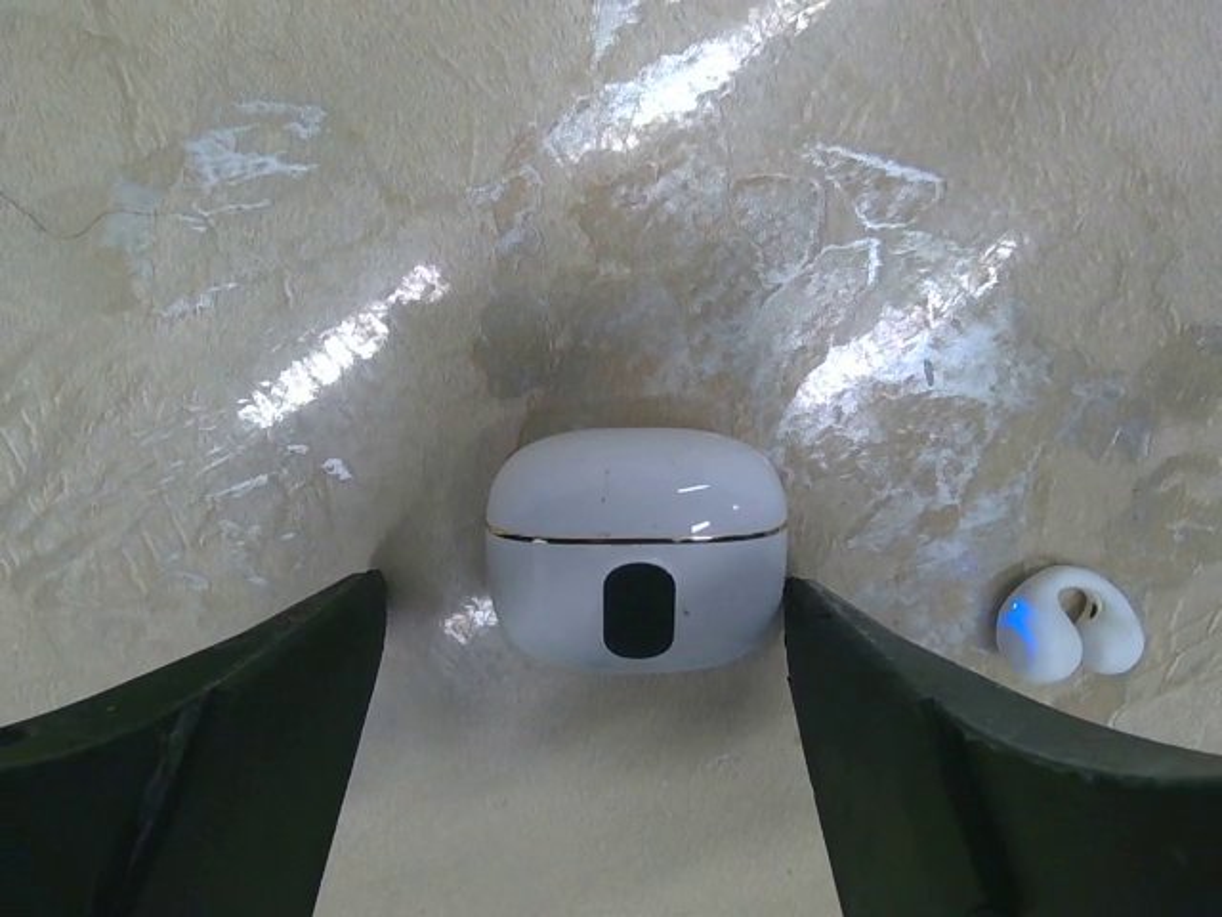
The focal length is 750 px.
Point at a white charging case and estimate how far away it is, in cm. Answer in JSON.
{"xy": [638, 539], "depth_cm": 12.3}
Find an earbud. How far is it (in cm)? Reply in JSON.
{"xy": [1041, 644], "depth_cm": 14.3}
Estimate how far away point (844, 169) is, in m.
0.128
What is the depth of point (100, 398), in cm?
13.8
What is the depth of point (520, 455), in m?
0.129
